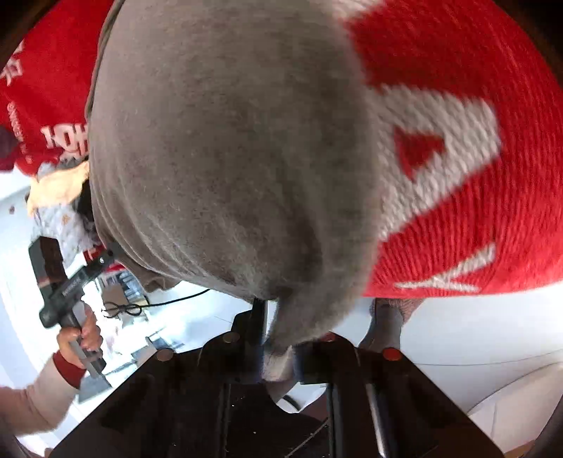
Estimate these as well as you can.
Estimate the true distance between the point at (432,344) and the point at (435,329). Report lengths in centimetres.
Approximately 6.3 cm.
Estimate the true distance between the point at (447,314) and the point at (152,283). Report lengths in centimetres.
Approximately 71.4 cm.
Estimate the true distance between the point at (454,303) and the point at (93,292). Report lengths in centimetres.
Approximately 391.1 cm.
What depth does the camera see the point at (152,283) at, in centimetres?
Maybe 25.0 cm.
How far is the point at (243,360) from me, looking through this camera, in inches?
I'd estimate 2.5 in.
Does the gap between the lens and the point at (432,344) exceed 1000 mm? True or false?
false
